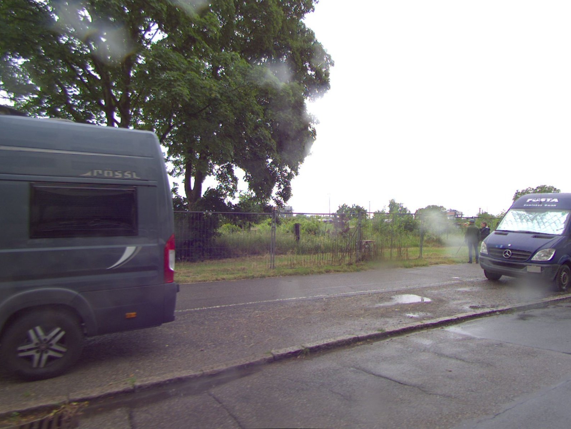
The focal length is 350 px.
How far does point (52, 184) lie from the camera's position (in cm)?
377

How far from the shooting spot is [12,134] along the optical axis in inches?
143

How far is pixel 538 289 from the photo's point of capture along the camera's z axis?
29.3 ft

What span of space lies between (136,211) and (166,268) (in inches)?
29.9

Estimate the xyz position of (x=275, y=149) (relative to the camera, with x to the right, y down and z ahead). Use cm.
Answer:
(-41, -254, 1425)

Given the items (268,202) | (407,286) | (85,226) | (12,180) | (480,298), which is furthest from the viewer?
(268,202)

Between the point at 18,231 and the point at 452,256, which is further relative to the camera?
the point at 452,256

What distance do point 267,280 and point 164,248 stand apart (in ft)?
17.4

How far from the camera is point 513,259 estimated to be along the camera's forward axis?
9.03 metres

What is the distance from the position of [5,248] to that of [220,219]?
1662 centimetres

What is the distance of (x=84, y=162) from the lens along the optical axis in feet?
12.9

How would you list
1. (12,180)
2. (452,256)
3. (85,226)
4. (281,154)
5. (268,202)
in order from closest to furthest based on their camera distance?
(12,180) → (85,226) → (281,154) → (452,256) → (268,202)

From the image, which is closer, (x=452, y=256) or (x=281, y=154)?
(x=281, y=154)

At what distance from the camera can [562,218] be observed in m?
9.34

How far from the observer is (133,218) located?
4120 millimetres

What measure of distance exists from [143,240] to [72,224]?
751 mm

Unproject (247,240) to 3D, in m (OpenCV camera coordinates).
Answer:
(-2.23, 1.47, 20.74)

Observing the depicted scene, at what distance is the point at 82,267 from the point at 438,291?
7705mm

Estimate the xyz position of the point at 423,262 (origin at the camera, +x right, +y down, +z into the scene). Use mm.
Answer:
(5382, 1789, 13669)

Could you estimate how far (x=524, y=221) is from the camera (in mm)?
10053

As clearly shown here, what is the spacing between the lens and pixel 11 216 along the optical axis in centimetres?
358

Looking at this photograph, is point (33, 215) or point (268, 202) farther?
point (268, 202)

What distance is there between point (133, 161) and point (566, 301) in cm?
918
